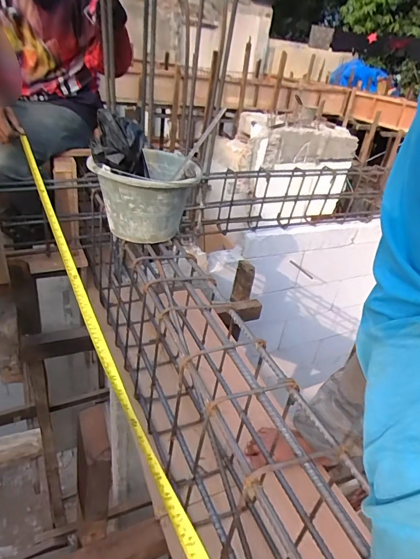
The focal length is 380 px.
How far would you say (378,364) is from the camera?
0.29m

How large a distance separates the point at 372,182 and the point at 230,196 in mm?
707

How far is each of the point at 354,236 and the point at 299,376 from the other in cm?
92.1

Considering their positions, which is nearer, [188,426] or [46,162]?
[188,426]

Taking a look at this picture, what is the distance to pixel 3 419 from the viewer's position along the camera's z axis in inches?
81.92

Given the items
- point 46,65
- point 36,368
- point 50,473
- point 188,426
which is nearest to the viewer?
point 188,426

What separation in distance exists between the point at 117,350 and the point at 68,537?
1.13m

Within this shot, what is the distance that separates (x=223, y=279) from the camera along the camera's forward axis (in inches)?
61.21

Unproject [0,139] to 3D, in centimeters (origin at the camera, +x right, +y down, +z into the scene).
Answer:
(-60.1, -40.3, 107.9)

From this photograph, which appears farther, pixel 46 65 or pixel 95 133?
pixel 95 133

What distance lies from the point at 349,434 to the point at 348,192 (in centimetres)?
125.7

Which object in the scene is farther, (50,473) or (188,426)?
(50,473)

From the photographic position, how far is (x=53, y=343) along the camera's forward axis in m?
1.09

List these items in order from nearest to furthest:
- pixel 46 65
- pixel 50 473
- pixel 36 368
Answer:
pixel 36 368 < pixel 46 65 < pixel 50 473

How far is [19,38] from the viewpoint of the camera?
1221 mm

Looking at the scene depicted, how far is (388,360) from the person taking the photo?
0.29m

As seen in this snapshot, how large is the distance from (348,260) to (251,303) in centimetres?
77.4

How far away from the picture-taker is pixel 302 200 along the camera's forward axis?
1632 millimetres

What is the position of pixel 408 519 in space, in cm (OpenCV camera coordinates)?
(13.6, 16.4, 25.6)

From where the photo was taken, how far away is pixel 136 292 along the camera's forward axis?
4.209 feet

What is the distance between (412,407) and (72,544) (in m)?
1.83

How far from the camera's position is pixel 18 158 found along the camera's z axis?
1112 mm

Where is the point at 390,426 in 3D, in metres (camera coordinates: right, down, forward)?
(0.134, 0.110, 0.280)
